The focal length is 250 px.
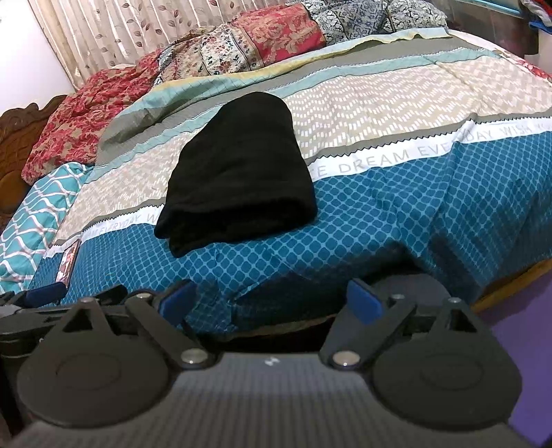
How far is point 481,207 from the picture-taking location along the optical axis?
0.213 meters

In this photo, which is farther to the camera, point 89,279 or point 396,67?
point 396,67

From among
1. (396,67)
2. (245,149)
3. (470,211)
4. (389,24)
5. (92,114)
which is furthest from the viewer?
(92,114)

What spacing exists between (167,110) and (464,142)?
0.858m

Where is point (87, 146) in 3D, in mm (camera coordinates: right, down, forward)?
(-747, -308, 834)

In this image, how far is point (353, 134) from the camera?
342 millimetres

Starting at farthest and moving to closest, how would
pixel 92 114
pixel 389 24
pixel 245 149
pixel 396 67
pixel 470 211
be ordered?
pixel 92 114 → pixel 389 24 → pixel 396 67 → pixel 245 149 → pixel 470 211

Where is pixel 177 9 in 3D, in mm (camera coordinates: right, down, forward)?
(-502, -1173, 990)

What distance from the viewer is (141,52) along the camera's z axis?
115.6 centimetres

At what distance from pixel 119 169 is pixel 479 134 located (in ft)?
2.771

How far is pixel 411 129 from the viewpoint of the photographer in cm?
30.5

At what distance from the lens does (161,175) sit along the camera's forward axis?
494mm

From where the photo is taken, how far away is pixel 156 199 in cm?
44.6

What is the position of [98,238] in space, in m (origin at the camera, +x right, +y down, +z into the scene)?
(-0.350, 0.036, 0.444)

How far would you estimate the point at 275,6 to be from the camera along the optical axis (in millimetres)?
780

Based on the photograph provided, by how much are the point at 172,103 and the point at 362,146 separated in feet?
2.314

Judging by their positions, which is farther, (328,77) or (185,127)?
(185,127)

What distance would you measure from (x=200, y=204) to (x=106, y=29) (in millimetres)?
1613

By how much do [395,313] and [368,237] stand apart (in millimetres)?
166

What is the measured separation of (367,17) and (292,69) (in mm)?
379

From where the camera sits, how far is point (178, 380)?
0.046 metres

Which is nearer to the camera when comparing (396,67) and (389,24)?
(396,67)

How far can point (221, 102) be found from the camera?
2.194 feet
